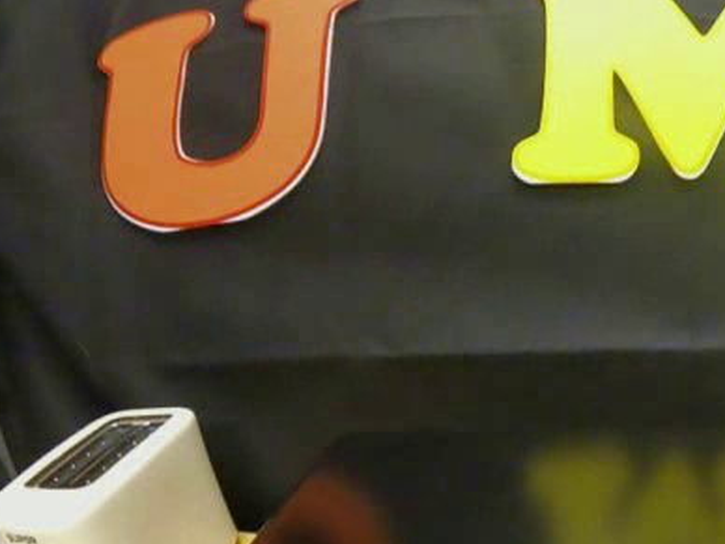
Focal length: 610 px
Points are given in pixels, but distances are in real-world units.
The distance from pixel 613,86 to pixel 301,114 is 10.7 in.
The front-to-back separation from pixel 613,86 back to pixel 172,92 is 5.3 in.
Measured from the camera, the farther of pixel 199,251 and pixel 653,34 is pixel 199,251.
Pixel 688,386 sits 17.2 in from the camera.
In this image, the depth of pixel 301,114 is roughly 21.4 in.
